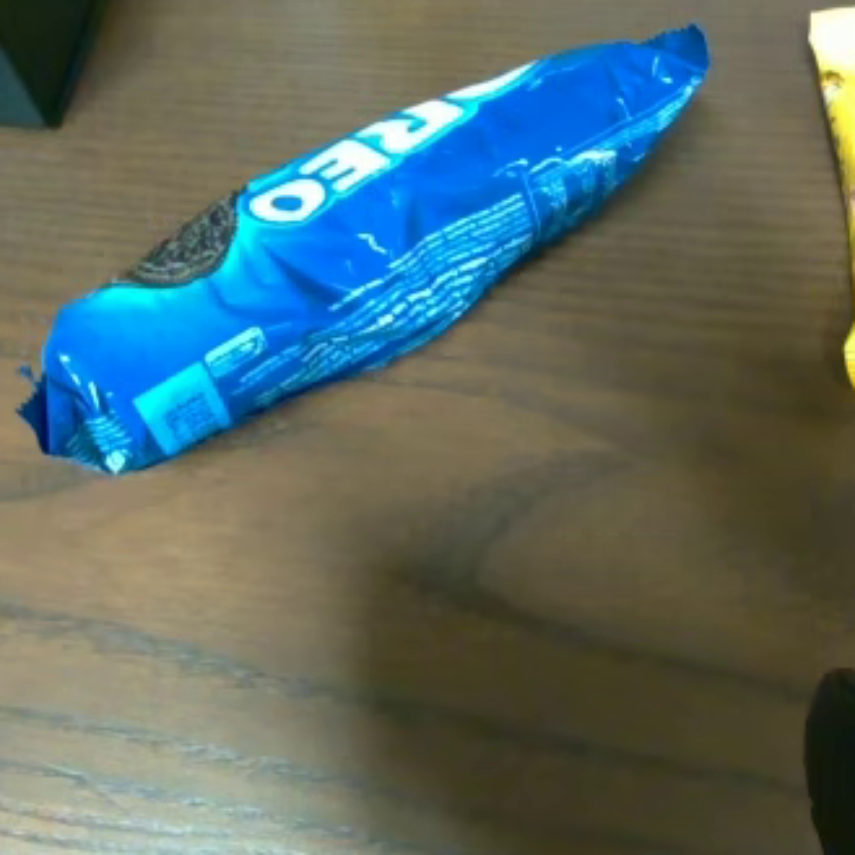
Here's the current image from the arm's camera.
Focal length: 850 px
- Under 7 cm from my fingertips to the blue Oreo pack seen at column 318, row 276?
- No
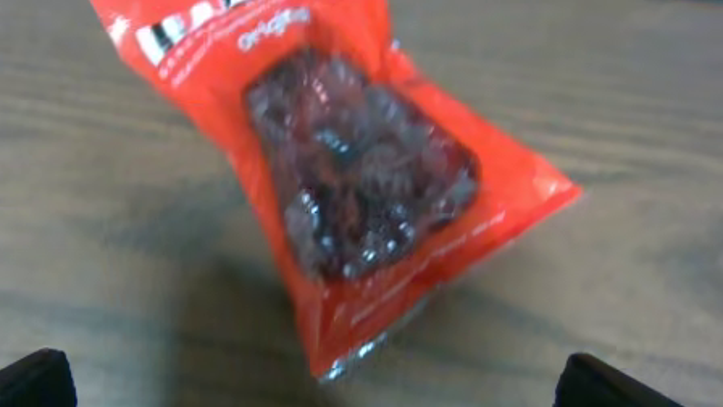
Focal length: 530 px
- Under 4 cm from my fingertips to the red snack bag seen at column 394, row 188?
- No
